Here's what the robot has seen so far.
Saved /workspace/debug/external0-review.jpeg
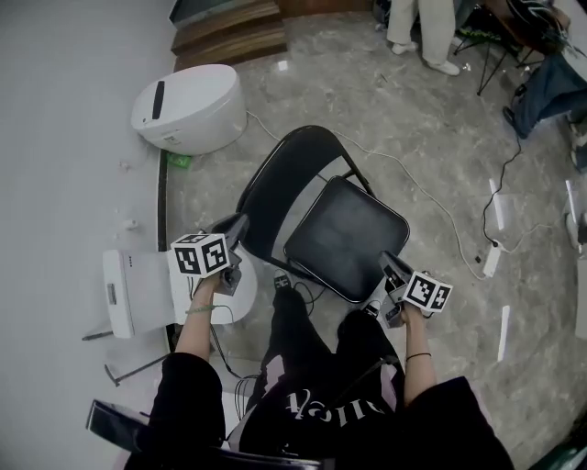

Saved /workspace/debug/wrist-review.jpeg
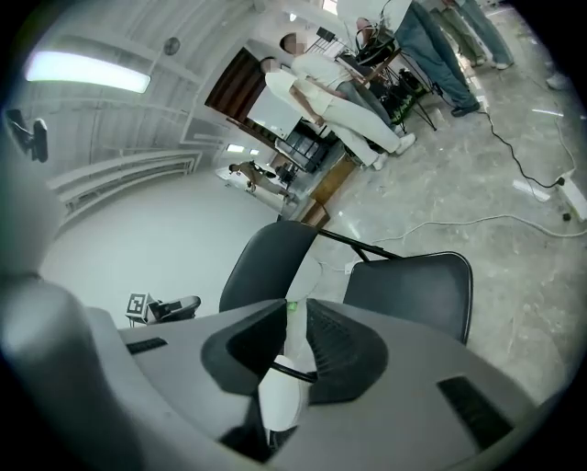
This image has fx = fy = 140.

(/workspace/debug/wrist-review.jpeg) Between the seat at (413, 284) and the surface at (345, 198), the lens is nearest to the seat at (413, 284).
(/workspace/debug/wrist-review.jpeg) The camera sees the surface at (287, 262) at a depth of 42.5 centimetres.
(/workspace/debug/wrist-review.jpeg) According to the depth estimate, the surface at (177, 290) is 97.0 centimetres from the camera.
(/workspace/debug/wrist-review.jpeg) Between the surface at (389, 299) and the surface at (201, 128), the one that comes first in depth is the surface at (389, 299).
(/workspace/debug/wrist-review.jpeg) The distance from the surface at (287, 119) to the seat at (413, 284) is 287.8 centimetres.
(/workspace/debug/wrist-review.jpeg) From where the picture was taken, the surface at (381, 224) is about 98.9 centimetres away.
